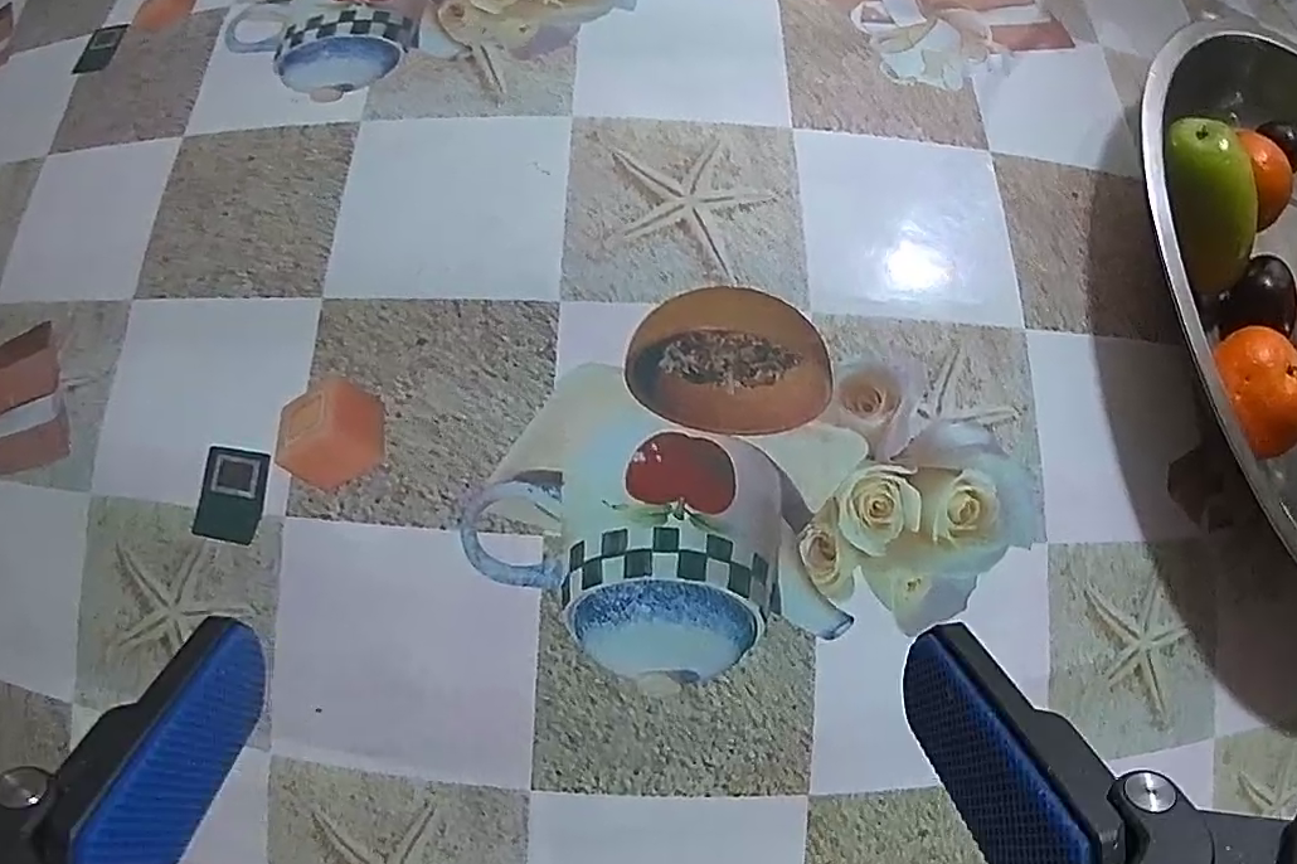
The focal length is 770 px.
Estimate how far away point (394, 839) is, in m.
0.165
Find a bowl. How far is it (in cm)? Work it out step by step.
Location: (722, 359)
Edges: (626, 360), (829, 360)
Size in pixels = 829 − 626 = 203 px
Physical size ≈ 5.4 cm
Distance from the camera = focal length × physical size / size in pixels = 770 × 5.4 / 203 = 20.5 cm
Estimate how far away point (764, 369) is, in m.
0.198
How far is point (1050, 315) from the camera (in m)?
0.198
